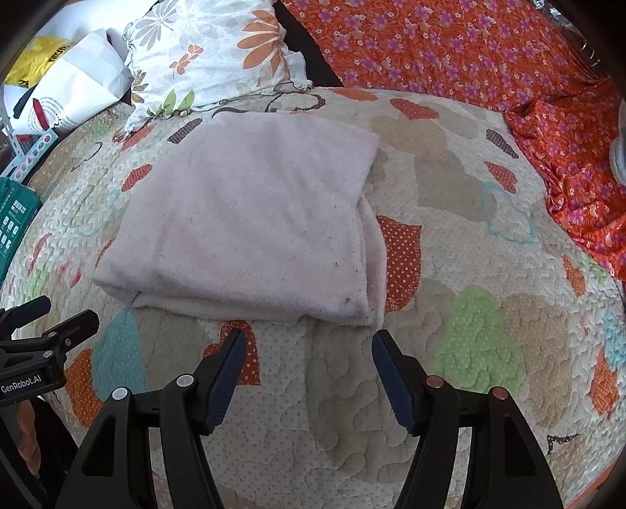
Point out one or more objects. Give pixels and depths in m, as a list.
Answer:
- pale pink folded cloth (250, 231): 0.150 m
- heart-patterned quilted bed cover (450, 274): 0.171 m

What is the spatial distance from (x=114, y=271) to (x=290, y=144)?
0.582 ft

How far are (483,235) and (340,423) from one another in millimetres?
213

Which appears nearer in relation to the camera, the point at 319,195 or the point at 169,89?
the point at 319,195

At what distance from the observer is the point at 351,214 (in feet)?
0.49

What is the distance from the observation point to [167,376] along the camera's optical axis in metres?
0.14

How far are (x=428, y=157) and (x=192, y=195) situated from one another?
26.4 cm

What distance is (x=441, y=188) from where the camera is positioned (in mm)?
224

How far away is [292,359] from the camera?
14.4cm

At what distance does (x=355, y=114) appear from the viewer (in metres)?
0.30

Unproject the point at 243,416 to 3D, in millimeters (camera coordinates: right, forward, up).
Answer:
(-40, 123, -90)

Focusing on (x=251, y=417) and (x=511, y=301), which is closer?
(x=251, y=417)

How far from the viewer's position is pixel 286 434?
118mm

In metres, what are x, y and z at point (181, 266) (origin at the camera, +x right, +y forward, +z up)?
(-0.074, 0.126, 0.002)

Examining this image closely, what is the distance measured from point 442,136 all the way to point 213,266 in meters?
0.34

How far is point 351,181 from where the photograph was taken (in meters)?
0.16

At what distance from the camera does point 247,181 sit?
16.4 centimetres

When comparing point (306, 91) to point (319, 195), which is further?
point (306, 91)
